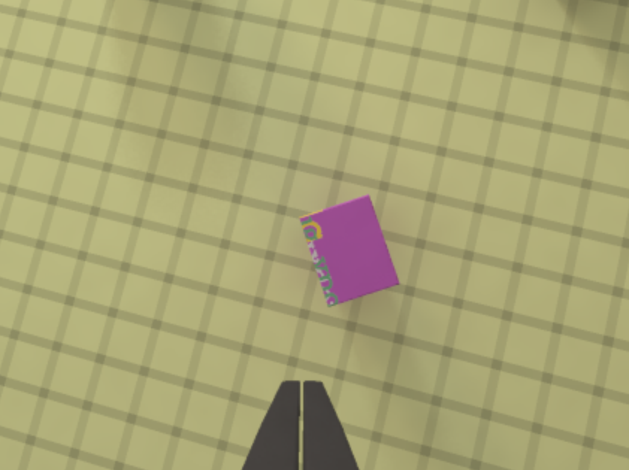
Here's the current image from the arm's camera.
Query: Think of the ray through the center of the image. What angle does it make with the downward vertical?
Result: ~3°
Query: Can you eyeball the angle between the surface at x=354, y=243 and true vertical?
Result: ~90°
